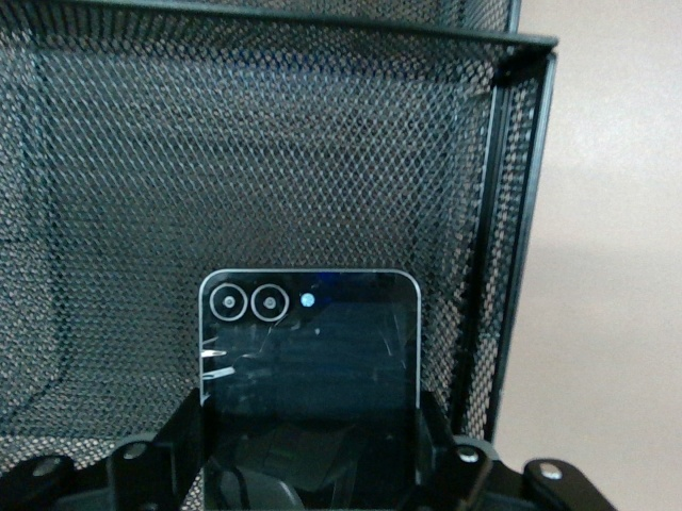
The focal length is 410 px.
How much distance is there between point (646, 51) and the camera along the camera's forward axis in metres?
0.247

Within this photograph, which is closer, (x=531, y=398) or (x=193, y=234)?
(x=193, y=234)

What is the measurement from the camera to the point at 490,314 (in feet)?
0.462

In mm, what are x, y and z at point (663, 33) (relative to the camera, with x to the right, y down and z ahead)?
(191, -134, 245)

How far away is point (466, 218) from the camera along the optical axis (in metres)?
0.153

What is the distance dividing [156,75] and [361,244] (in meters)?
0.161

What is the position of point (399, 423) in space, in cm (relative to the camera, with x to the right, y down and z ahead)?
(1.8, 5.5, 13.7)

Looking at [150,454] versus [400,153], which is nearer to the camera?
[150,454]

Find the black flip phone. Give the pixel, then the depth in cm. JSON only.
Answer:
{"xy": [309, 362], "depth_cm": 13.6}

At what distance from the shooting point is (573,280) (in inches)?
10.92

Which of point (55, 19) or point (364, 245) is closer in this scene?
point (55, 19)

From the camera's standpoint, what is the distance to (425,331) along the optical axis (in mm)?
222

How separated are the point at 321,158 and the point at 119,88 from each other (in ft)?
0.420

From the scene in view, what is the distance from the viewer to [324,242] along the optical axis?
264 millimetres

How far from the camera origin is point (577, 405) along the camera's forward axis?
297mm

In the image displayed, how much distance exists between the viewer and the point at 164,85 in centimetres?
24.7

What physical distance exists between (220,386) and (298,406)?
0.027 meters

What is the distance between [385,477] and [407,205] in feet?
0.541
